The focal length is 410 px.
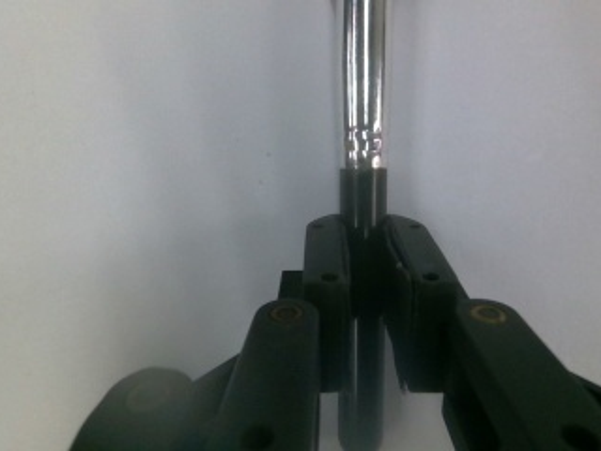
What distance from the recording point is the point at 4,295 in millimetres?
132

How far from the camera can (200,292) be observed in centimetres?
12.1

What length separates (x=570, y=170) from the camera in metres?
0.102

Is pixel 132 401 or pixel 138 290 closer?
pixel 132 401

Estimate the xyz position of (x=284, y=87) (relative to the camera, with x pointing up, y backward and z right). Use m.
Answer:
(0.038, -0.114, -0.004)

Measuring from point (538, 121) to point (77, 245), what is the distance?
13.6 centimetres

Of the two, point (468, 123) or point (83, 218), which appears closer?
point (468, 123)

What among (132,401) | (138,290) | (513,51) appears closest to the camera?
(132,401)

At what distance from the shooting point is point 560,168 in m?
0.102

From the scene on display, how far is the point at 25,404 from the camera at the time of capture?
0.133 meters

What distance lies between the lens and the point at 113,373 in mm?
128

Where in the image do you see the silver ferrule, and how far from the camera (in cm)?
(361, 85), 9.1 cm

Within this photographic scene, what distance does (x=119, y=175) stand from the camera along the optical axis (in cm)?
12.4

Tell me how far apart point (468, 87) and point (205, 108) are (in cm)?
7.3

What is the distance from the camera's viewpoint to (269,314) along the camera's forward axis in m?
0.069

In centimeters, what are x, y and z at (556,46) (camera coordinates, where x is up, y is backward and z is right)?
(4.7, -10.1, 6.7)

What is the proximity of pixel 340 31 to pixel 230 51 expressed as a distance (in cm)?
3.5
